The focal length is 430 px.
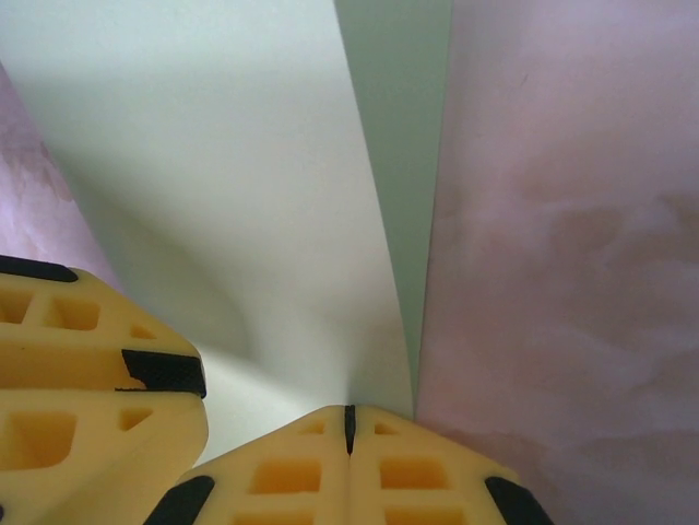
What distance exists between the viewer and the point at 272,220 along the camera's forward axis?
0.094 meters

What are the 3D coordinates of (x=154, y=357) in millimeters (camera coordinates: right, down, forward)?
(-41, 19, 90)

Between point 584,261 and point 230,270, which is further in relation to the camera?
point 230,270

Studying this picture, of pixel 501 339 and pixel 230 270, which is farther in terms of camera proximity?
pixel 230 270

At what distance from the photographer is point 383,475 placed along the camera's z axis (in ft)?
0.233

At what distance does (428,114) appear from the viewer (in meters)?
0.071

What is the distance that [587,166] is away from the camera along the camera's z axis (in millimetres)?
60

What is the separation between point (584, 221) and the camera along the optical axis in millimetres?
62

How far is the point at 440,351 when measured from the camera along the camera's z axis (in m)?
0.079

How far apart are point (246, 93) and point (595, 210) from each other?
0.070 m

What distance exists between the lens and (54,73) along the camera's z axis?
135 mm

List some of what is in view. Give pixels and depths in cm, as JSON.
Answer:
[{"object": "desk", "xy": [568, 273], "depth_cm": 6.4}]

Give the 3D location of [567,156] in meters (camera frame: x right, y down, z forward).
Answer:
(0.031, -0.016, 0.061)

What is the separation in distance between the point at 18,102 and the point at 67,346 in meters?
0.123

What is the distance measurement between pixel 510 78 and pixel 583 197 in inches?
0.81

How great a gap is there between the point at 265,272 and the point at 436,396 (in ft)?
0.150

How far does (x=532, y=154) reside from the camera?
0.064 m

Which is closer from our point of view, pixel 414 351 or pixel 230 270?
pixel 414 351
